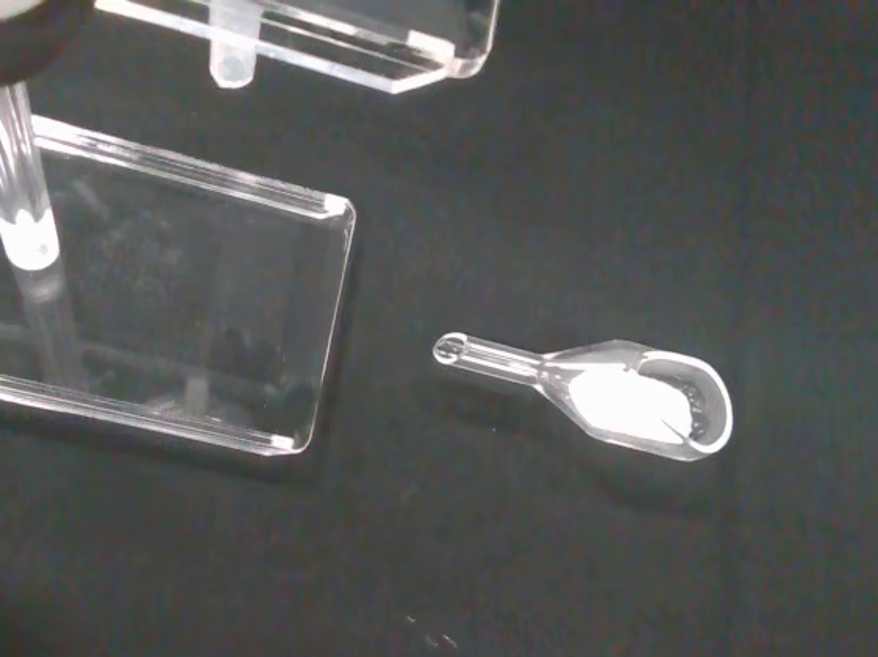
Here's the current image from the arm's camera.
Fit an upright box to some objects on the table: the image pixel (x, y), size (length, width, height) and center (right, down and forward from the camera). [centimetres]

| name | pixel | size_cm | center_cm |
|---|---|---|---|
| clear plastic scoop | [674, 406] | [10.2, 3.2, 2.5] | [5.0, 1.8, 33.2] |

